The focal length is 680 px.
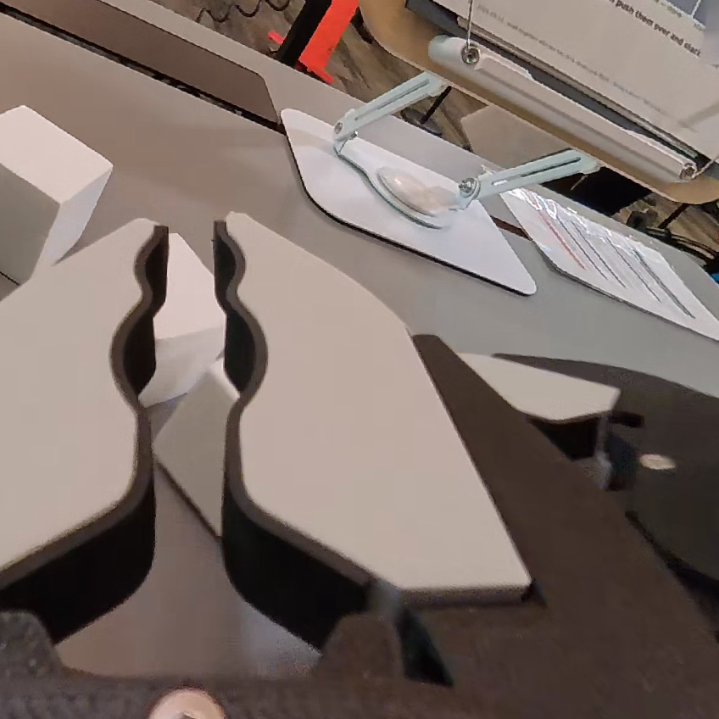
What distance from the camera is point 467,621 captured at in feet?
0.227

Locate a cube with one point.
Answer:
(183, 302)

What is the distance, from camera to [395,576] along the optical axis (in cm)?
7.1

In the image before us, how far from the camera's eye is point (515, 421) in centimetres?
9.0

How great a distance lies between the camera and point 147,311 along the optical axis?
0.096 meters

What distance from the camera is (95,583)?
0.231 ft

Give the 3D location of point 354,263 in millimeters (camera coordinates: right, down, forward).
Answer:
(-9, -66, 463)

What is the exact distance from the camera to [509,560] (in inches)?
2.93

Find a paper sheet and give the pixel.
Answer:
(619, 266)

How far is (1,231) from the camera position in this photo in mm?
248

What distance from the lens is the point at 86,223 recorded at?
1.036 ft
